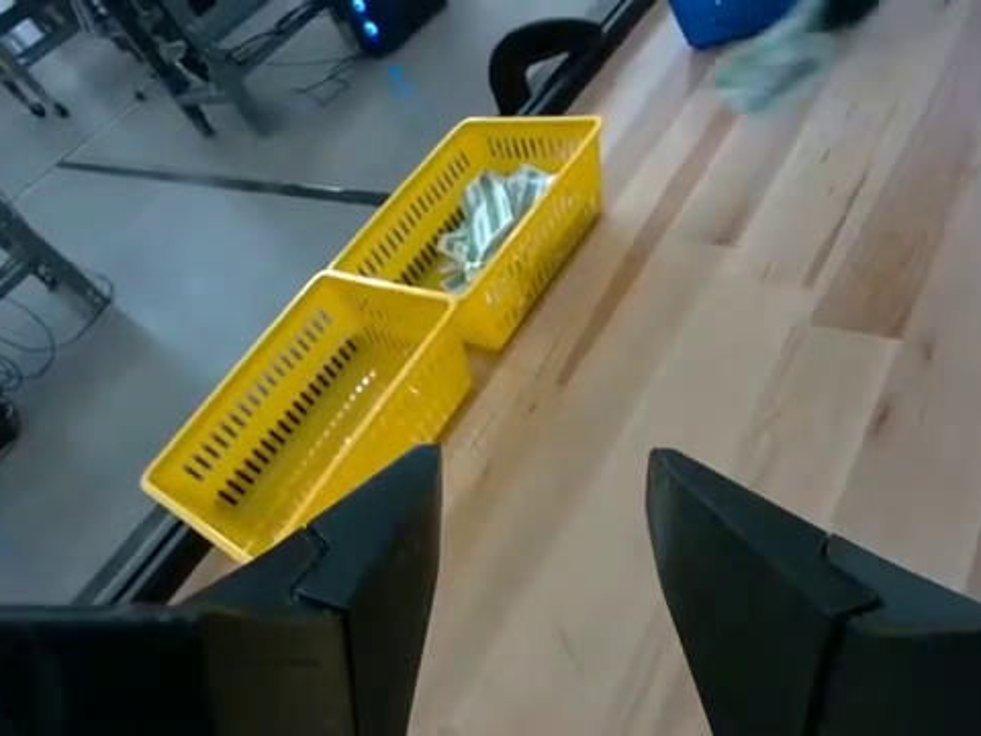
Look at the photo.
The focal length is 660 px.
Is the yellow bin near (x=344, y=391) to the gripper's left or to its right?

left

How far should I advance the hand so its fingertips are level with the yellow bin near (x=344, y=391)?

around 11 inches

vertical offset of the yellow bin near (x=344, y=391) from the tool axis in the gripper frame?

4 inches down

